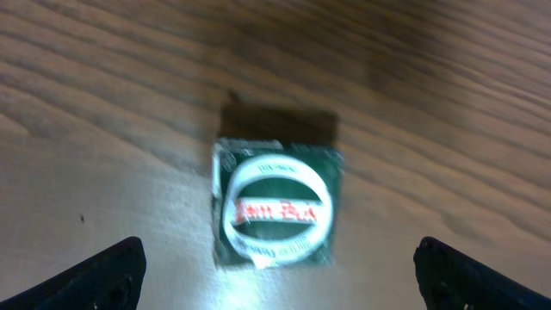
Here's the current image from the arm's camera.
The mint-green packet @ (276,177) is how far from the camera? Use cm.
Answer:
13.3
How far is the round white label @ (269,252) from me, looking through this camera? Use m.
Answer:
0.138
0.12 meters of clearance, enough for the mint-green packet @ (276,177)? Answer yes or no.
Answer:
Yes.
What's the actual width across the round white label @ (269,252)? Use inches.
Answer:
2.1
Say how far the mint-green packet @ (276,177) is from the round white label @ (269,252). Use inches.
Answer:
1.5
